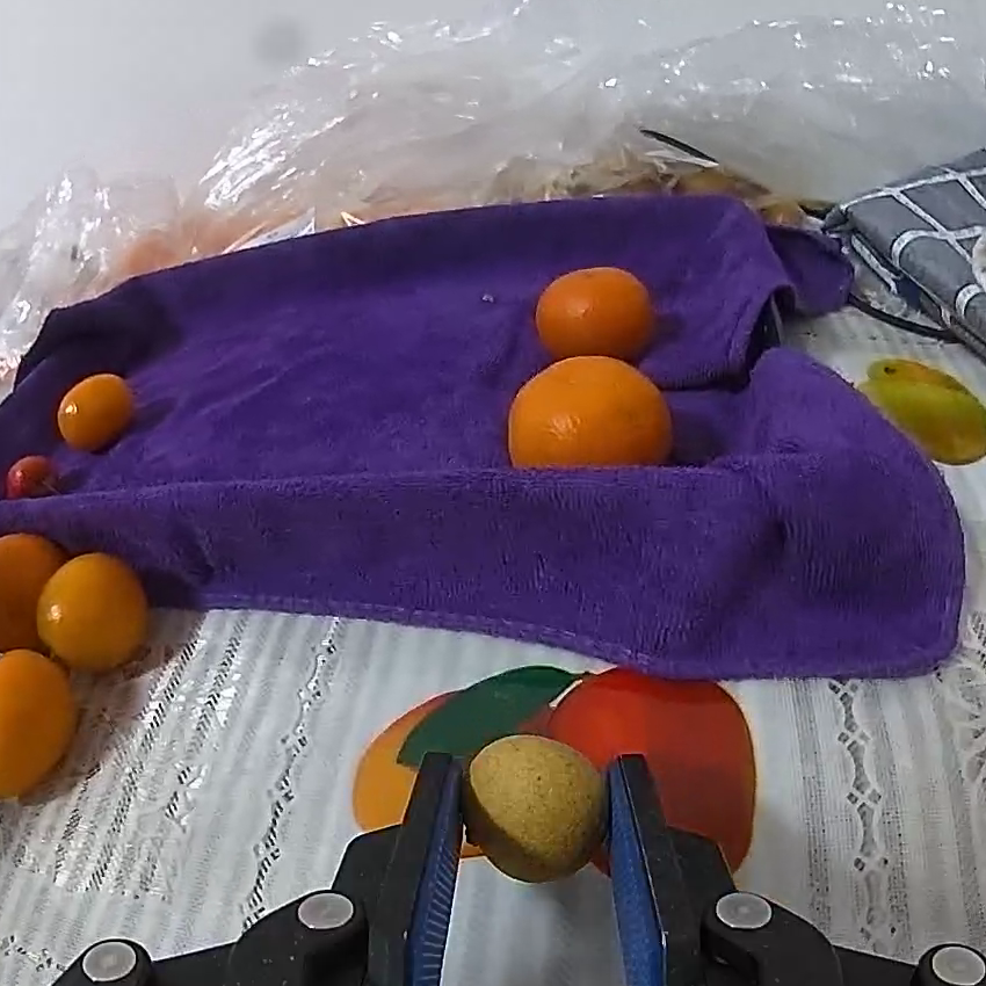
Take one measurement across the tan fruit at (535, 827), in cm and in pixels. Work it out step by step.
Actual size ≈ 2.4 cm
Opposite edges: (535, 734), (535, 883)
Apparent size = 883 − 734 = 149 px
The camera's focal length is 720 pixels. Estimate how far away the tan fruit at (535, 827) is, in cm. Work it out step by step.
Depth = focal length × actual size / apparent size = 720 × 2.4 / 149 = 11.6 cm
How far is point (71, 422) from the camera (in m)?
0.249
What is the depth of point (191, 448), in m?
0.248
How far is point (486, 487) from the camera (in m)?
0.150
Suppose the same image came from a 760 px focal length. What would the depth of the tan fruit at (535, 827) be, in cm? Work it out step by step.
Depth = focal length × actual size / apparent size = 760 × 2.4 / 149 = 12.2 cm
